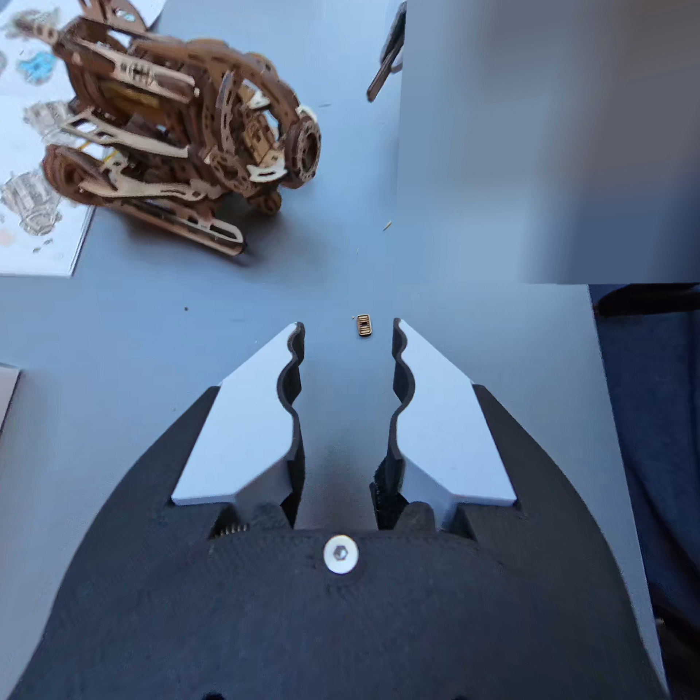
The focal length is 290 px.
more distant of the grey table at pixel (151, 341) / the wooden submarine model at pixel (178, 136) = the grey table
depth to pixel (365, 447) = 0.157 metres
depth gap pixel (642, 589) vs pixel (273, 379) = 0.042 metres
